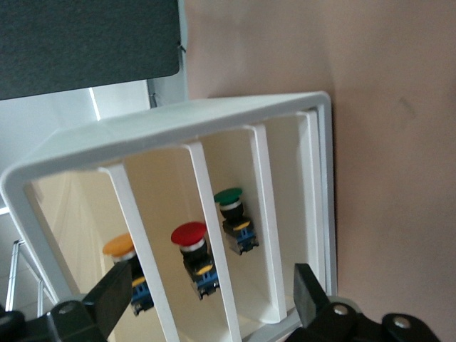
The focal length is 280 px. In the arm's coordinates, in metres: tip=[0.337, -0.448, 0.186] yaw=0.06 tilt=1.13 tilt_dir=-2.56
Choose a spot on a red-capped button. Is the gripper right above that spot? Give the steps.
Red-capped button: pixel (187, 234)
Going straight down, the gripper lands at: (408, 184)
Error right in the picture ≈ -0.110 m
Error up in the picture ≈ -0.068 m
Picture right, in the arm's axes = (cos(yaw), sin(yaw)) = (cos(0.06), sin(0.06)) = (0.998, 0.060)
Picture up, in the arm's axes = (-sin(yaw), cos(yaw)) = (-0.060, 0.998)
Move = error right × picture right + error up × picture up = -0.110 × (0.998, 0.060) + (-0.068) × (-0.060, 0.998) = (-0.106, -0.074) m
Target = tip + move = (0.337, -0.448) + (-0.106, -0.074) = (0.231, -0.522) m
Length of the move = √((-0.106)² + (-0.074)²) = 0.129 m
Lined up (within 0.02 m)? 0.129 ≥ 0.02, so no
